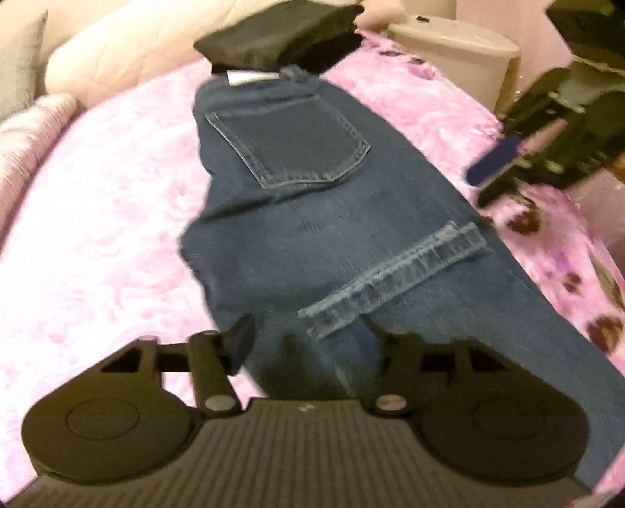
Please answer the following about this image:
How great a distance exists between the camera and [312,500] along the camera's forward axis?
0.036 meters

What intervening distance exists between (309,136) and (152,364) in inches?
11.22

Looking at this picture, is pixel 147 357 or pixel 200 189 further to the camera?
pixel 200 189

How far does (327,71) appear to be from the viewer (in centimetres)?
47.8

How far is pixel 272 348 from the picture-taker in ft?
0.639

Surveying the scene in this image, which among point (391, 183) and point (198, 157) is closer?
point (391, 183)

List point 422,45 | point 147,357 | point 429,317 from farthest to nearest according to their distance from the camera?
point 422,45
point 429,317
point 147,357

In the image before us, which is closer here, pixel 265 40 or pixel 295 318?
pixel 295 318

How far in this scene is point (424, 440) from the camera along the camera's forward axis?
0.049 m

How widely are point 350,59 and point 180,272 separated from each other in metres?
0.528

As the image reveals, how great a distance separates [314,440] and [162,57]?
946 mm

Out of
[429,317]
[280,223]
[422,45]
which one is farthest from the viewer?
[422,45]

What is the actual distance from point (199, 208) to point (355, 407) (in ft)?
0.961

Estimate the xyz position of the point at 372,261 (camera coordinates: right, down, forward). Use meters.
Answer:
(0.046, 0.008, 0.216)

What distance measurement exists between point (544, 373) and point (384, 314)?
0.447ft

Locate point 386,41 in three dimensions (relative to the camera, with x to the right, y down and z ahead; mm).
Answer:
(190, -528, 571)

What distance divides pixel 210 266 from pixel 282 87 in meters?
0.279

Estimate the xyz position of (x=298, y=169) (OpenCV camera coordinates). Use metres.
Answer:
(-0.012, -0.081, 0.277)

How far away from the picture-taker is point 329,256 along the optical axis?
0.224 metres

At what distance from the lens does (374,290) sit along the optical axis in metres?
0.205

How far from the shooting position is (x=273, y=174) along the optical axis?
27.4cm

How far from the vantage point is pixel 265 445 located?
0.050m

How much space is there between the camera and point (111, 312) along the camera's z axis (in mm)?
242
